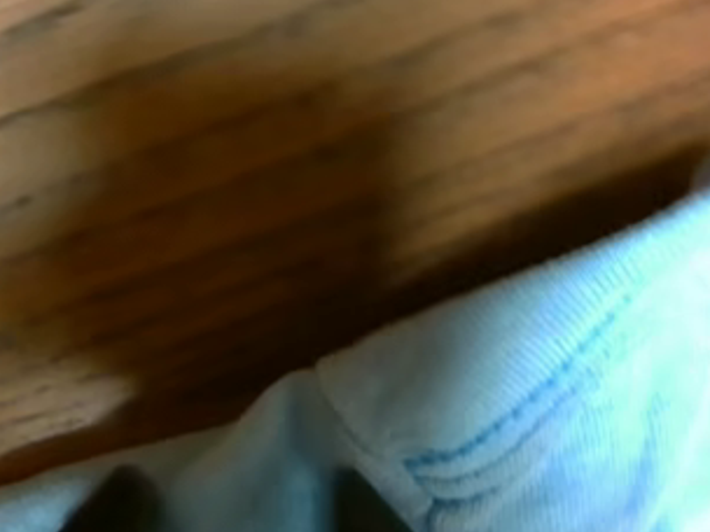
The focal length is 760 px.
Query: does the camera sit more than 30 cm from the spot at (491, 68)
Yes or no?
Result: no
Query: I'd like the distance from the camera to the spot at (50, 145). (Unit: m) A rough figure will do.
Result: Estimated at 0.10 m.
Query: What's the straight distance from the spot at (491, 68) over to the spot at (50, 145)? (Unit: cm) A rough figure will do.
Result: The distance is about 6 cm.
